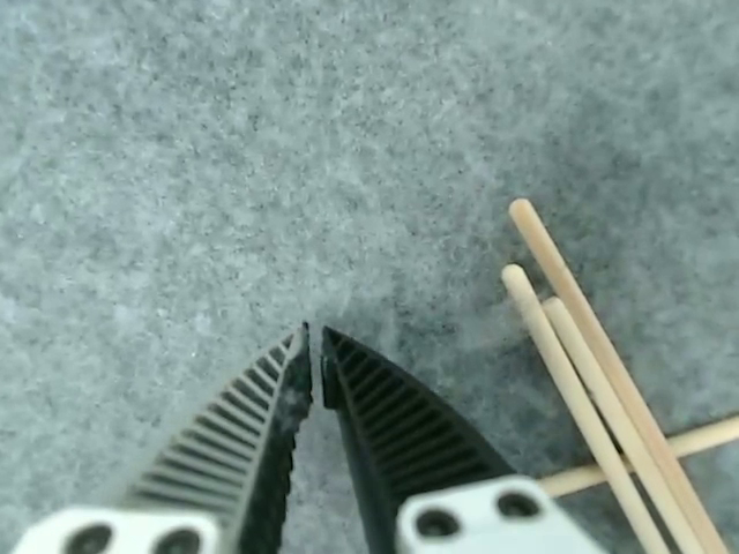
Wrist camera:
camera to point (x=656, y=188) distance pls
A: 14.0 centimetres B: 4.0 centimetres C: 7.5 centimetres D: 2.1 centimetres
A
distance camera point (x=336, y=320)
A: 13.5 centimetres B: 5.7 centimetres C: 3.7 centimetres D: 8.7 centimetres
A
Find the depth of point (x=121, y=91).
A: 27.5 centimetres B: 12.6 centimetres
B
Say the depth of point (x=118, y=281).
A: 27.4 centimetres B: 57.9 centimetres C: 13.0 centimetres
C
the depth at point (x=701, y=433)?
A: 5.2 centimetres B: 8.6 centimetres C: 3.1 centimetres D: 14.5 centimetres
D
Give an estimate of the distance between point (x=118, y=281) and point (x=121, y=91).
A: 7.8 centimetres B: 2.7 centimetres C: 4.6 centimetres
C
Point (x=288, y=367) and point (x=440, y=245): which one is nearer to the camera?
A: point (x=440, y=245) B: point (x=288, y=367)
B
